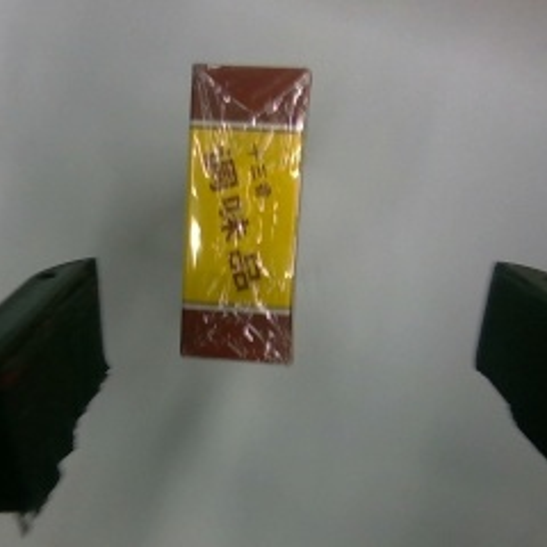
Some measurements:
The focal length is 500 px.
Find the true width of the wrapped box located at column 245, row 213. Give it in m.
0.02
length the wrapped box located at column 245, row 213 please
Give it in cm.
6
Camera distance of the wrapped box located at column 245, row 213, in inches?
4
